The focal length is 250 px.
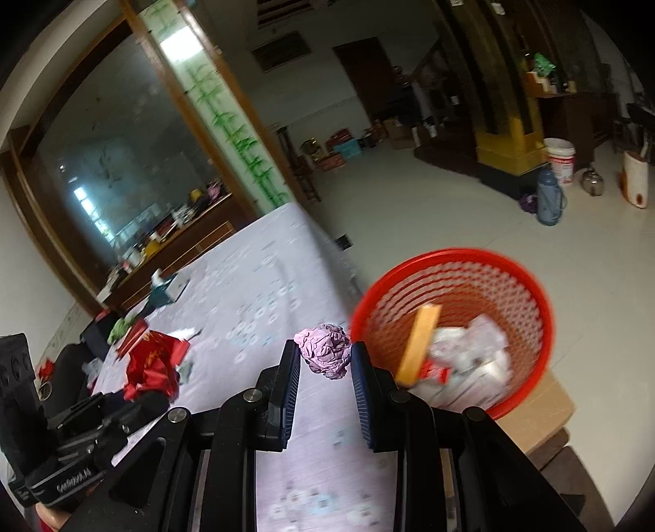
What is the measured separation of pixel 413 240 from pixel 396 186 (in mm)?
1016

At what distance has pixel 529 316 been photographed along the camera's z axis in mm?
192

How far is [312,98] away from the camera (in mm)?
3645

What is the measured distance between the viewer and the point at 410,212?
1906 millimetres

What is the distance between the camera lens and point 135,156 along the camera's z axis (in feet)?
3.246

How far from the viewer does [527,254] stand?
1067 millimetres

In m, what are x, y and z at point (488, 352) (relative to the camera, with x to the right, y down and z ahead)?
(0.184, 0.077, 0.227)

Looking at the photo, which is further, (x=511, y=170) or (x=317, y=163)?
(x=317, y=163)

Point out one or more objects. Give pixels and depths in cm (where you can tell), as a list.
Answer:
- lilac paper ball (326, 356): 11.3 cm
- red basket (540, 296)

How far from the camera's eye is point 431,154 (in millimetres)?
2451

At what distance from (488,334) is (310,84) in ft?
15.977

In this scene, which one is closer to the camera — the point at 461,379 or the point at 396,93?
the point at 461,379

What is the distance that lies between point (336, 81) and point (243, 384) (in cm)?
498.2

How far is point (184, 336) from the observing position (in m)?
0.459

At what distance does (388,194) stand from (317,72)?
3182mm

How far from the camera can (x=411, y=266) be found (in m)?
0.291

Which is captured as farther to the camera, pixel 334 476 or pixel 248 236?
pixel 248 236

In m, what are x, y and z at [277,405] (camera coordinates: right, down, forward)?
(-0.015, 0.042, 0.078)
